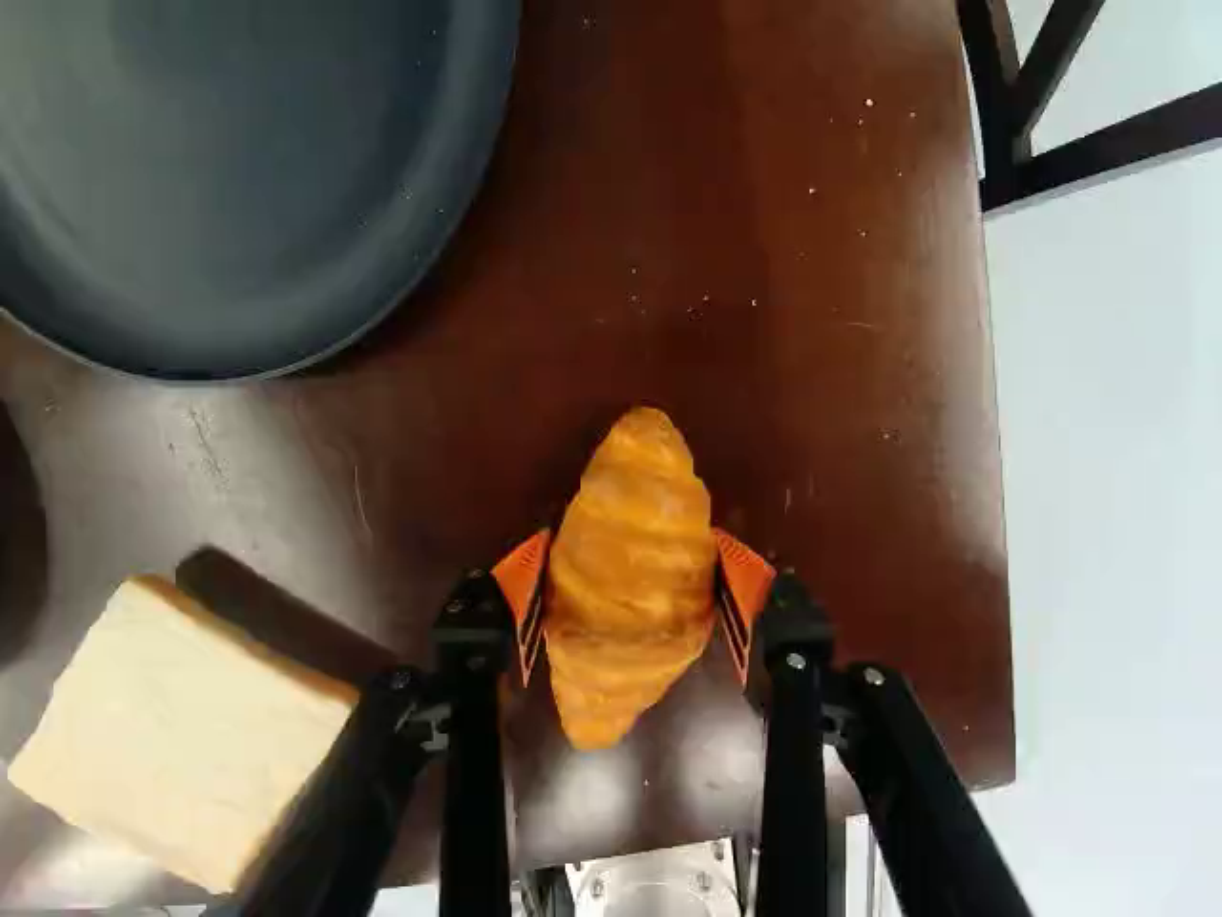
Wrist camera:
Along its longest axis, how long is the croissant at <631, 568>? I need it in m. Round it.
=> ~0.13 m
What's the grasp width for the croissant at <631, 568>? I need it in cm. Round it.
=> ~6 cm
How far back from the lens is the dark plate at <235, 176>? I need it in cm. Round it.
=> ~16 cm
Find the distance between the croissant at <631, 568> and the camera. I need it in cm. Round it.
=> ~15 cm
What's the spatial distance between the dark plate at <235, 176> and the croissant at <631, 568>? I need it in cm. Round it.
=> ~20 cm
